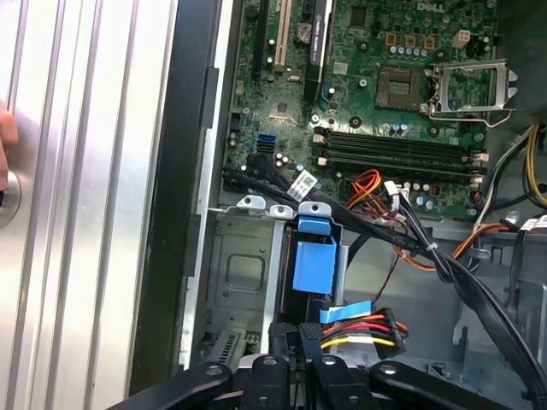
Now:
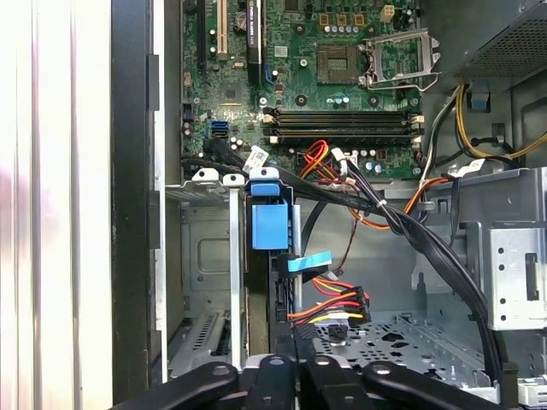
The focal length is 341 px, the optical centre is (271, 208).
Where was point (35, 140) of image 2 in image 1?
[82, 132]
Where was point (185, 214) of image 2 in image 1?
[218, 226]
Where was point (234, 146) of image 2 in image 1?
[279, 163]
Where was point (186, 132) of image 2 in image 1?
[232, 143]
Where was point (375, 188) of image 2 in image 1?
[424, 225]
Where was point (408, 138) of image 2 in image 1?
[467, 177]
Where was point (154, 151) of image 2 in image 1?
[201, 171]
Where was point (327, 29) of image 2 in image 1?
[393, 49]
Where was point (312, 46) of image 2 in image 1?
[374, 66]
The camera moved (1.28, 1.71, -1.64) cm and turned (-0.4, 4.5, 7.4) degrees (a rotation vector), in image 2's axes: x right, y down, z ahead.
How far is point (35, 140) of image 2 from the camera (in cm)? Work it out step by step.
In image 1: (82, 132)
Lens distortion: small
With the camera's turn undone = (82, 132) rotated by (0.4, -4.5, -7.4) degrees = (36, 154)
Parallax in y = 154 - 140 = 14 px
Pixels from centre = 154 - 208 = -54 px
Depth = (focal length * move down - pixels from centre * move ahead) / parallax = (341 * 1.71 - (-54) * (-1.64)) / 14 = (583.11 - 88.56) / 14 = 494.55 / 14 = 35.3 cm
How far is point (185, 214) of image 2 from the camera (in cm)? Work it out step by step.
In image 1: (218, 226)
Lens distortion: small
With the camera's turn undone = (218, 226) rotated by (0.4, -4.5, -7.4) degrees = (193, 232)
Parallax in y = 232 - 214 = 18 px
Pixels from centre = 232 - 208 = 24 px
Depth = (focal length * move down - pixels from centre * move ahead) / parallax = (341 * 1.71 - 24 * (-1.64)) / 18 = (583.11 - (-39.36)) / 18 = 622.47 / 18 = 34.6 cm
